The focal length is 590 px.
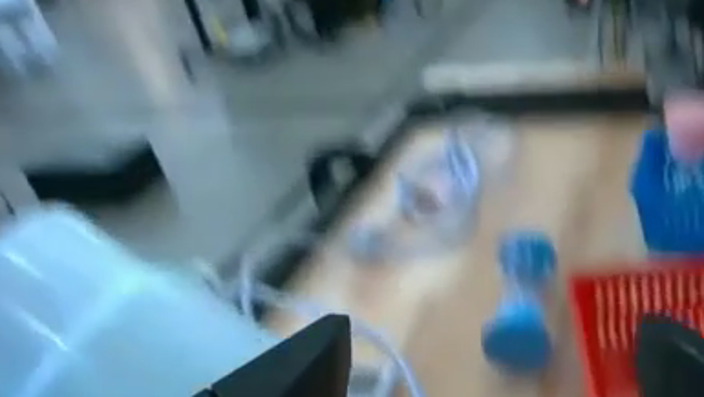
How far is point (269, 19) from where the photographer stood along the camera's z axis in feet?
14.734

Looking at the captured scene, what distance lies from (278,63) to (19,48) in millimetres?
2006

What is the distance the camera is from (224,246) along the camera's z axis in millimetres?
2358

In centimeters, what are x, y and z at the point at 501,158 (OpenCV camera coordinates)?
(16.0, -4.3, 61.9)

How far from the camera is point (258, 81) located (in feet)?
13.189

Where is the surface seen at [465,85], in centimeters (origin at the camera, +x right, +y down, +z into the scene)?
(15.4, -15.2, 79.2)

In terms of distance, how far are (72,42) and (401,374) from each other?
20.784ft

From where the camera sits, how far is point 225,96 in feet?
12.959

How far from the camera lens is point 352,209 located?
0.599 metres

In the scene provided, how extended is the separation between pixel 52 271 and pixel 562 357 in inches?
11.33

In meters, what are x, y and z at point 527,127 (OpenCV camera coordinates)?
(0.206, -0.084, 0.677)

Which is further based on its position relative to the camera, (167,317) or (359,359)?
(359,359)

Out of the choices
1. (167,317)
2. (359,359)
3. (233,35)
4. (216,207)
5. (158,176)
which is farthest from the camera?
(233,35)

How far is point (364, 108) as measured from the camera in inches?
125.75

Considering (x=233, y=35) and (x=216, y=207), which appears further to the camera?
(x=233, y=35)

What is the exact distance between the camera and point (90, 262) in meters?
0.282

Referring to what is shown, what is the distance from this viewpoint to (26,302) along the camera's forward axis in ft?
0.859

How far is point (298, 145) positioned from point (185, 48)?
2.387 m

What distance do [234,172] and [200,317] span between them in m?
2.665

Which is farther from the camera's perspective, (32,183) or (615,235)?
(32,183)

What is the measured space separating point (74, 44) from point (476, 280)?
624.0 centimetres

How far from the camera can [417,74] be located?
11.408ft

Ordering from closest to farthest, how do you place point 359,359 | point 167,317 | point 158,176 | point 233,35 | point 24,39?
point 167,317 < point 359,359 < point 158,176 < point 233,35 < point 24,39
